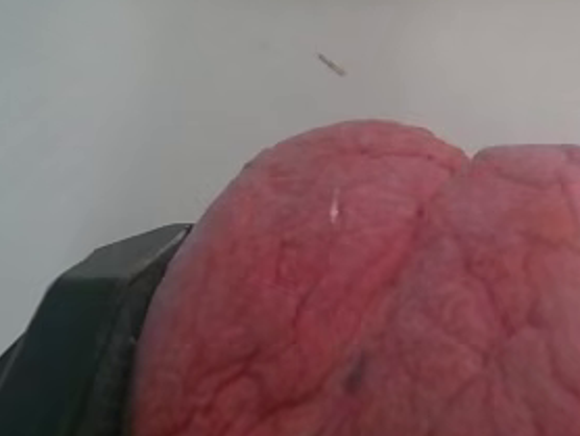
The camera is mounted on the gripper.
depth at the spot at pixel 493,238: 65 mm
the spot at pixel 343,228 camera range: 68 mm
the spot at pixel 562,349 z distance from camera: 59 mm
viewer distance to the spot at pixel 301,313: 64 mm
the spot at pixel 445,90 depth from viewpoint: 159 mm
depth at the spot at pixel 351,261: 66 mm
